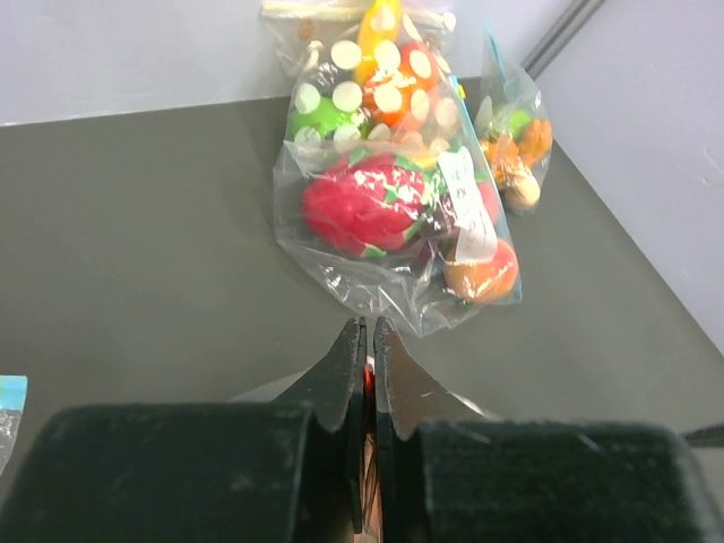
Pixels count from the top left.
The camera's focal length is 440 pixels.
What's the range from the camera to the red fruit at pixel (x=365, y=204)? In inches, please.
About 15.3in.
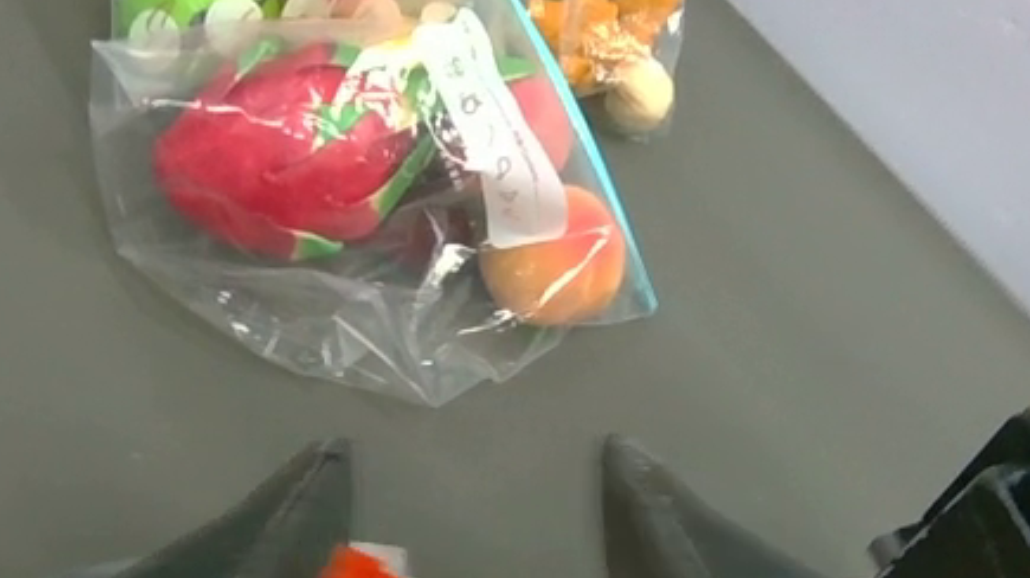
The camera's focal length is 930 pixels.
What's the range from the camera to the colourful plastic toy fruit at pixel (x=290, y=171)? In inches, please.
About 15.9in.
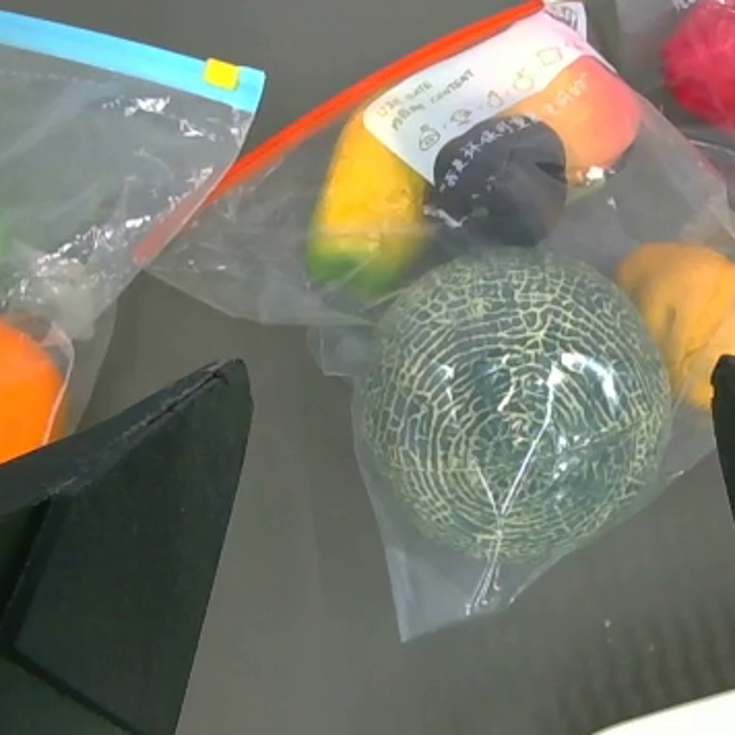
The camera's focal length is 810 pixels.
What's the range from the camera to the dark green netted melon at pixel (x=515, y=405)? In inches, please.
About 10.5in.
